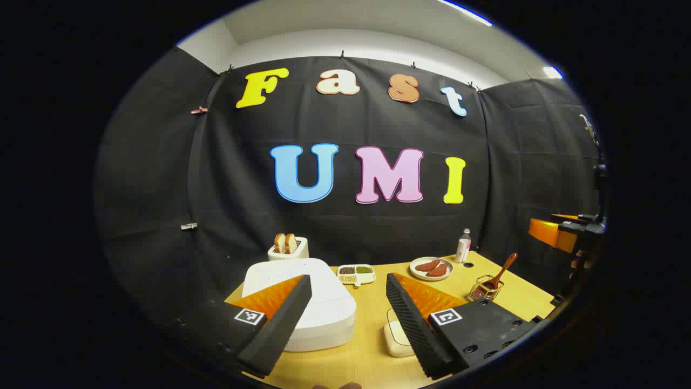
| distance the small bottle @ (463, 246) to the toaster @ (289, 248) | 80.9 cm |
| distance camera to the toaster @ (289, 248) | 63.8 cm |
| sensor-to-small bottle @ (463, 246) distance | 67.5 cm |
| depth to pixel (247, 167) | 78.3 cm |
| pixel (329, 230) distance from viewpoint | 84.3 cm |
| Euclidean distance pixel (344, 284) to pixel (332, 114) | 89.7 cm |
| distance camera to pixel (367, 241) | 86.3 cm |
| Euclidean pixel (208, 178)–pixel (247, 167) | 25.4 cm |
